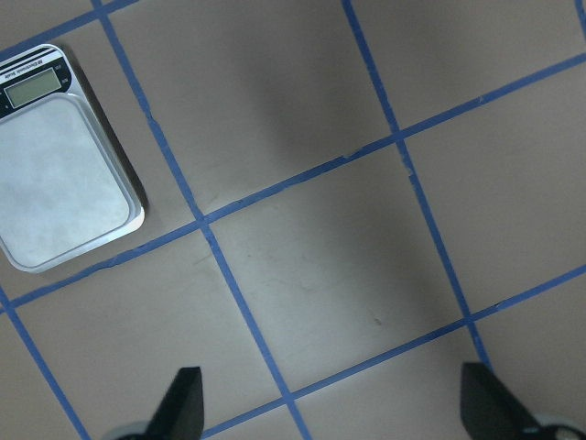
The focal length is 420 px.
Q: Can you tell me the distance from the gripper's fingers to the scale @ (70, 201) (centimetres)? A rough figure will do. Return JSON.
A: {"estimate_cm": 37}
